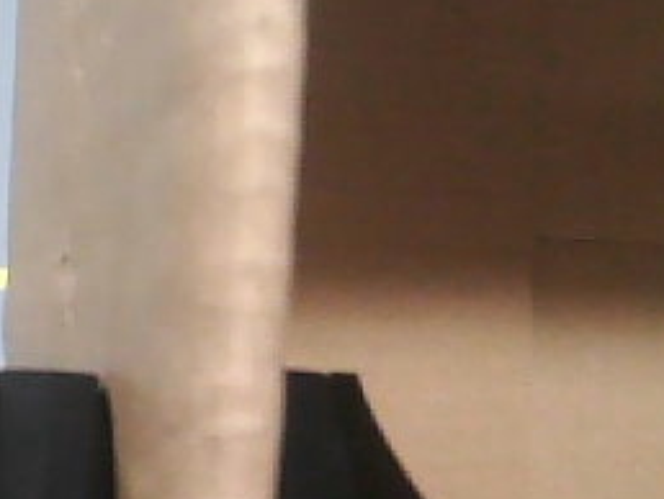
<question>What's the range from the camera to pixel (x=65, y=407) in cm? Answer in JSON.</question>
<answer>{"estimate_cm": 10.6}</answer>
<question>For pixel (x=528, y=78) and pixel (x=271, y=230), how much farther from the camera is the first in cm? Answer in JSON.</question>
<answer>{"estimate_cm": 26.1}</answer>
<question>Do you think pixel (x=122, y=37) or pixel (x=384, y=212) is closer to the camera? Answer in JSON.</question>
<answer>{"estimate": "pixel (x=122, y=37)"}</answer>
<question>how far between pixel (x=65, y=407) and pixel (x=384, y=212)
Measure in cm. Answer in JSON.</question>
<answer>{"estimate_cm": 24.2}</answer>
<question>Need the closer of pixel (x=469, y=459) and pixel (x=145, y=425) to the camera. Answer in JSON.</question>
<answer>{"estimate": "pixel (x=145, y=425)"}</answer>
